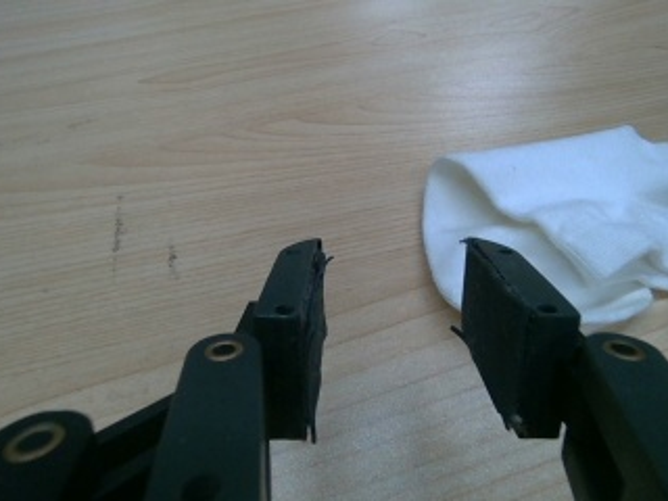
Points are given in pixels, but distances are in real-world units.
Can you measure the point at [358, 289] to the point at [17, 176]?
roughly 15.7 cm
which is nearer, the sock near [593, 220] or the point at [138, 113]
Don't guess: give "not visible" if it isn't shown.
the sock near [593, 220]
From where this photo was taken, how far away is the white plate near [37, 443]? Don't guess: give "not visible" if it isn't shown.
not visible
